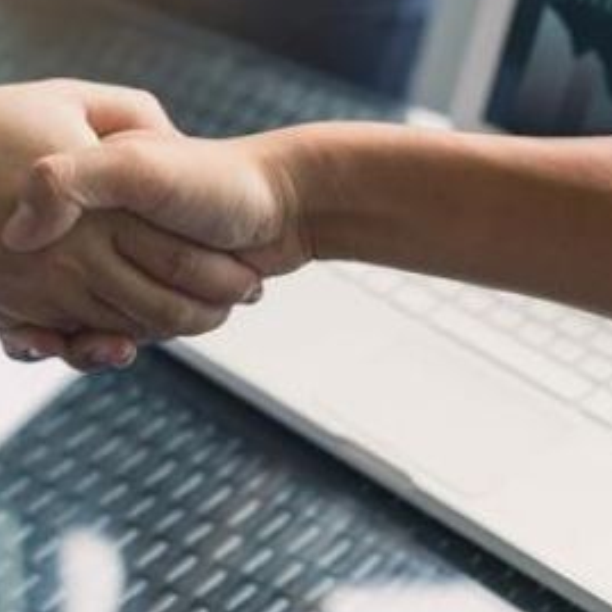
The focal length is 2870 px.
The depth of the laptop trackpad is one hundred twenty-eight centimetres.
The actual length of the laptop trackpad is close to eleven centimetres.
